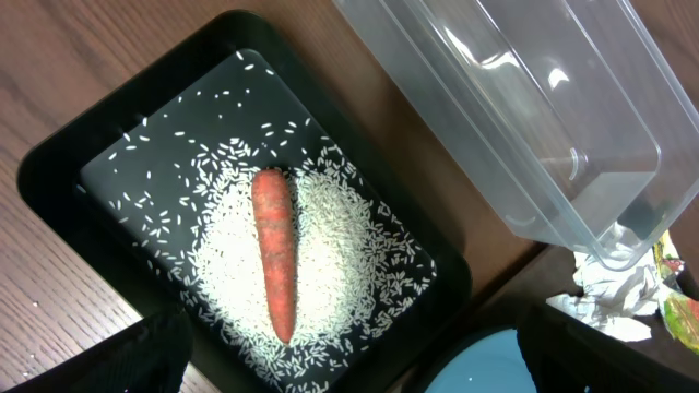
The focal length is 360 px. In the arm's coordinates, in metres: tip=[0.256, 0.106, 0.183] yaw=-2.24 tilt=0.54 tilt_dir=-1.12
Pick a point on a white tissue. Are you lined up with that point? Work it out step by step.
White tissue: pixel (619, 296)
Where the gripper would land: (291, 247)
Error right in the image ~ 0.310 m
Error up in the image ~ -0.053 m
Image right, in the arm's axes = (cos(yaw), sin(yaw)) = (cos(-2.24), sin(-2.24)) = (-0.620, -0.784)
Image up, in the arm's axes = (-sin(yaw), cos(yaw)) = (0.784, -0.620)
Move = error right * image right + error up * image up = 0.310 * (-0.620, -0.784) + (-0.053) * (0.784, -0.620) = (-0.234, -0.210) m
New position = tip + move = (0.256, 0.106) + (-0.234, -0.210) = (0.022, -0.104) m
Length of the move = sqrt((-0.234)**2 + (-0.210)**2) = 0.314 m
Lined up (within 0.02 m)? 0.314 >= 0.02, so no
